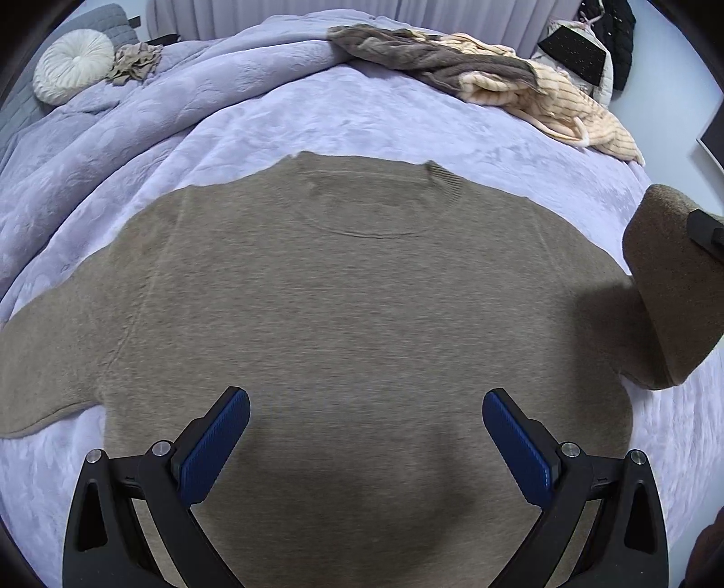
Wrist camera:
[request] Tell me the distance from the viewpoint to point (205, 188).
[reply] about 0.202 metres
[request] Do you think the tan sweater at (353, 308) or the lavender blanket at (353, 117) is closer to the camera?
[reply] the tan sweater
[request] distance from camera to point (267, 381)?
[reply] about 0.152 metres
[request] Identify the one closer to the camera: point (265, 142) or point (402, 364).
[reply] point (402, 364)
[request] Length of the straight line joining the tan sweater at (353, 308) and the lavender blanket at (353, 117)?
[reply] about 0.238 metres
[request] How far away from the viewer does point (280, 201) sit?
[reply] about 0.204 metres
